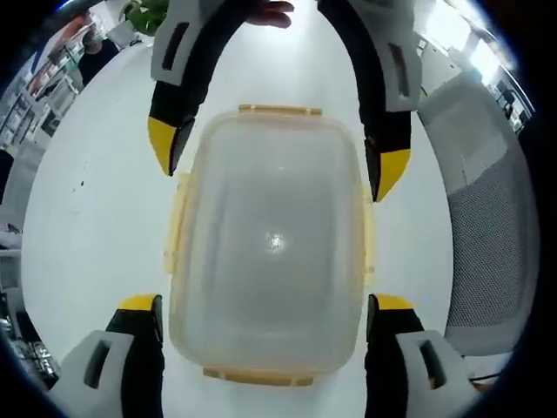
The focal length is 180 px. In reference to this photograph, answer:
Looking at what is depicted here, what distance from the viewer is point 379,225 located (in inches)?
6.62

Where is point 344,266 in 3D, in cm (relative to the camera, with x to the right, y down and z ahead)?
(6.5, 5.2, 15.7)

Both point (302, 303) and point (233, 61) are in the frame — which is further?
point (233, 61)

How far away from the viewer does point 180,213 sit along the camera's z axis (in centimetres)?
17.1

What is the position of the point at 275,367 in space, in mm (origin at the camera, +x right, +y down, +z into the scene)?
(2, 152, 130)

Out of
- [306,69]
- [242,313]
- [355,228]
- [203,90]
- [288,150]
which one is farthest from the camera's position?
[306,69]

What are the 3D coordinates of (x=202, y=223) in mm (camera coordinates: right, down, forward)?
(-68, 12, 168)

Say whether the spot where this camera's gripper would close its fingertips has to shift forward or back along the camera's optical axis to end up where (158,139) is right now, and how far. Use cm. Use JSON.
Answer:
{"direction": "back", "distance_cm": 3.6}

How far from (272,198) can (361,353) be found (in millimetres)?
187

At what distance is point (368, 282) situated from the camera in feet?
0.499

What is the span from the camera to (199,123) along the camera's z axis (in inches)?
8.11

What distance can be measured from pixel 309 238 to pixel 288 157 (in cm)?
8.7

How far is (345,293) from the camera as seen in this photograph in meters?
0.149

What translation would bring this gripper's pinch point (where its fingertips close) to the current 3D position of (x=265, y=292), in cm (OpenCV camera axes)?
(-0.4, 2.0, 2.6)

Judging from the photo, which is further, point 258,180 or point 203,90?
point 258,180

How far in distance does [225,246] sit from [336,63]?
1.220 ft

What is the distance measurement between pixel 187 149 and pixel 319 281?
203mm

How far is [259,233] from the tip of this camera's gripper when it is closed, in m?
0.052

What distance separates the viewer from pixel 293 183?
18.0 centimetres

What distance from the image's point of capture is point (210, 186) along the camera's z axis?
18.0 cm

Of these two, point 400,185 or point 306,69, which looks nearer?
point 400,185

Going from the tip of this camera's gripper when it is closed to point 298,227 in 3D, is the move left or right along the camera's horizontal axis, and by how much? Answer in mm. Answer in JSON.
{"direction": "right", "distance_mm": 25}

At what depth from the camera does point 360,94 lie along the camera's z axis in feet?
0.228

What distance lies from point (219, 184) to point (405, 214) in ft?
0.680

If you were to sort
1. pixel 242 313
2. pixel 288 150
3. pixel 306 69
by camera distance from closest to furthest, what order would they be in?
pixel 242 313, pixel 288 150, pixel 306 69

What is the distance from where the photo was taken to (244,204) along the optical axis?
0.572 feet

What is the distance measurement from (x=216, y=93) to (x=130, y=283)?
27.7 cm
